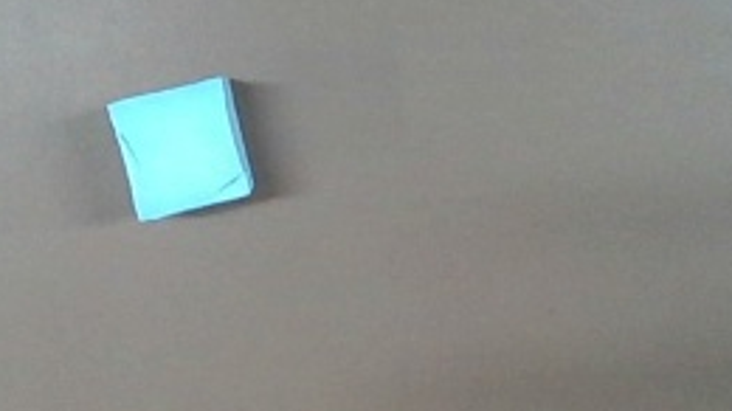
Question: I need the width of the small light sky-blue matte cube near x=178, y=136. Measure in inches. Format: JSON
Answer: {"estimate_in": 2.4}

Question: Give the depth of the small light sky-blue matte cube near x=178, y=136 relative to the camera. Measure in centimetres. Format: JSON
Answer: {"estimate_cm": 54.5}

